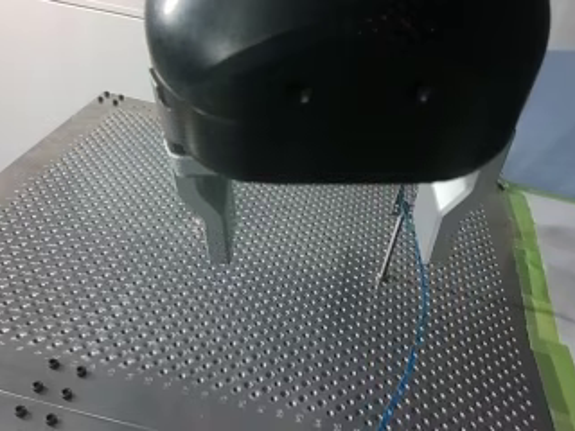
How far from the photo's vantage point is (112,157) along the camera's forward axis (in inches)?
36.33

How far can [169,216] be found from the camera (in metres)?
0.81

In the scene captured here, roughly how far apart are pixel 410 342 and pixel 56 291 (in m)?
0.43

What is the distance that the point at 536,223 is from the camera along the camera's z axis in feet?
3.16

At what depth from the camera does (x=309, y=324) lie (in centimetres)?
66.7

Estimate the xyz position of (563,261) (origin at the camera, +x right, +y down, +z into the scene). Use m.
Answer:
(0.443, 0.074, 0.880)

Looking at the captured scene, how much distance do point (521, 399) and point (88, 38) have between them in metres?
1.41

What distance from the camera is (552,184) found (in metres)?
1.18

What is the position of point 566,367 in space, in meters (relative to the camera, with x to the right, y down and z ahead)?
(0.345, 0.188, 0.673)

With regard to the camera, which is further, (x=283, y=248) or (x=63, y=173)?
(x=63, y=173)

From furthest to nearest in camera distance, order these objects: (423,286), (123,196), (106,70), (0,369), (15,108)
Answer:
1. (15,108)
2. (106,70)
3. (123,196)
4. (423,286)
5. (0,369)

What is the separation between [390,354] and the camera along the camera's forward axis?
645mm

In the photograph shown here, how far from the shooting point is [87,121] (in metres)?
1.01

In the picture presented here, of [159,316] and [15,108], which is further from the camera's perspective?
[15,108]

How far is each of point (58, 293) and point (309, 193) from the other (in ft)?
1.44

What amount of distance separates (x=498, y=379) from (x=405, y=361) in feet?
0.36

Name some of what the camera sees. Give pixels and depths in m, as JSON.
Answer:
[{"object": "thin post", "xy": [390, 246], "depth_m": 0.736}]

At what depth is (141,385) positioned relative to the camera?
0.55m
